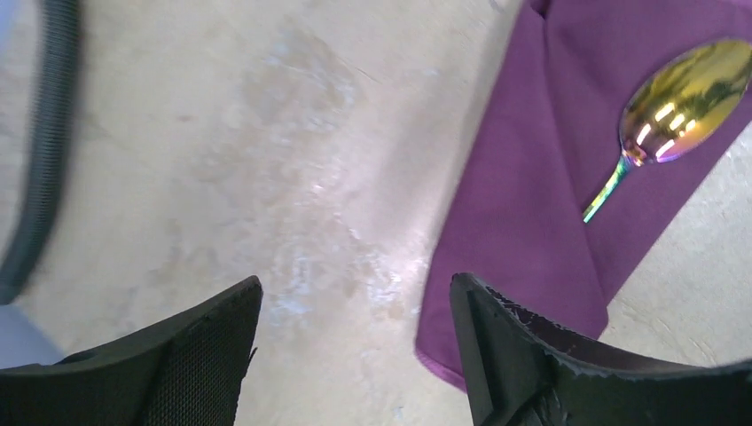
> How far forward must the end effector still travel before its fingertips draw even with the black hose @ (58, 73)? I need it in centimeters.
20.2cm
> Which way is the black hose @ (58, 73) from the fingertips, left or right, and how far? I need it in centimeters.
left: 24.6cm
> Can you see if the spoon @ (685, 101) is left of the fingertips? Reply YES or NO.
NO
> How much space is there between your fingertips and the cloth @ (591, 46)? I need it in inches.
6.6in
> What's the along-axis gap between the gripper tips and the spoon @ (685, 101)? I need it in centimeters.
9.0cm
